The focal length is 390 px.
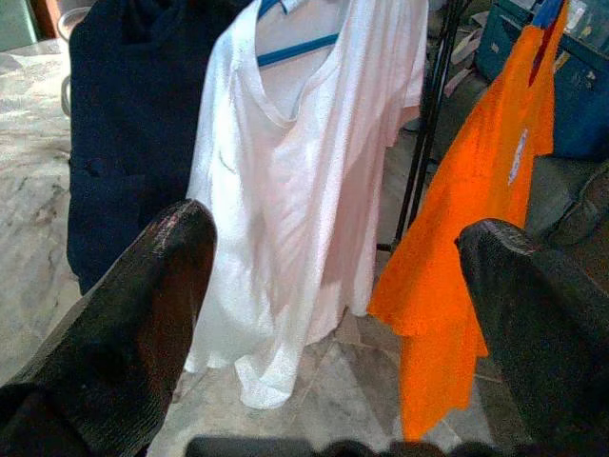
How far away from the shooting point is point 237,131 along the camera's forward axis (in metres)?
0.343

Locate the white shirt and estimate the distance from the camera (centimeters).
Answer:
(296,190), 47.2 centimeters

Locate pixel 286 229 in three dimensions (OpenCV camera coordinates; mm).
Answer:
(-23, 8, 502)

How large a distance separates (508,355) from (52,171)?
4.798ft

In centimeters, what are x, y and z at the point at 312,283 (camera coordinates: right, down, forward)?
(1.2, 9.1, 58.4)

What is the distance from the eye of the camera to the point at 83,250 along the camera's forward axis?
1.151 feet

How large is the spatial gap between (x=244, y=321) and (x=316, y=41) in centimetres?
32.4

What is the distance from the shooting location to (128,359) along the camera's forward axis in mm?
61

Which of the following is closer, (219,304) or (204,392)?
(219,304)

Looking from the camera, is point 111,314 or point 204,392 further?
point 204,392

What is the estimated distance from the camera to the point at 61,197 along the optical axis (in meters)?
1.164

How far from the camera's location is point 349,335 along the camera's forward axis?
951 millimetres

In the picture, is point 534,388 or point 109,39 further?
point 109,39

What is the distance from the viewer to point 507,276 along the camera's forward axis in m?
0.082

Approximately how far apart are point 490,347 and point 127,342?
77 millimetres

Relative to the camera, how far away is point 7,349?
82.7 centimetres

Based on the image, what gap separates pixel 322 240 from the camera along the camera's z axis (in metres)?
0.553

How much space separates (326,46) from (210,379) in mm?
705
